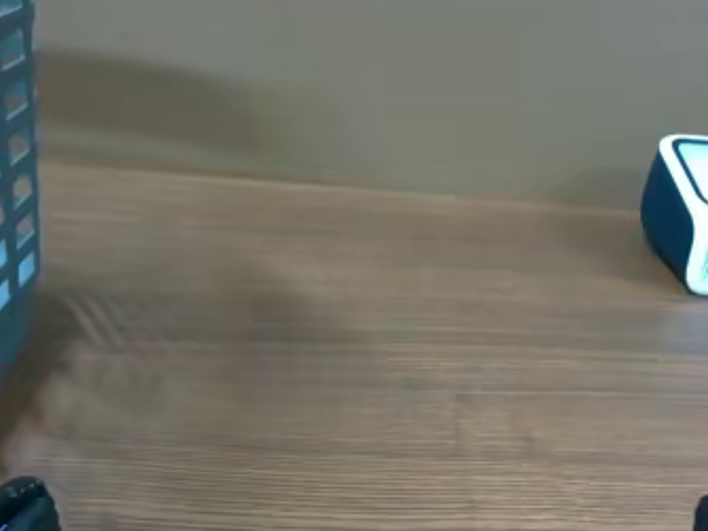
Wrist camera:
Of the surface at x=135, y=226 and the surface at x=426, y=426, the one sitting further away is the surface at x=135, y=226.
The camera's distance to the surface at x=116, y=104 comes out to 23.5 in.
Of the surface at x=17, y=49 and the surface at x=378, y=165, the shallower in depth is the surface at x=17, y=49.
The straight-line distance between the surface at x=194, y=182 and the surface at x=116, y=104 is 3.6 in.
From the viewpoint of this photo, the surface at x=312, y=142 is 24.1 in away.
In this image, the depth of the surface at x=194, y=182 is roughly 23.9 in.
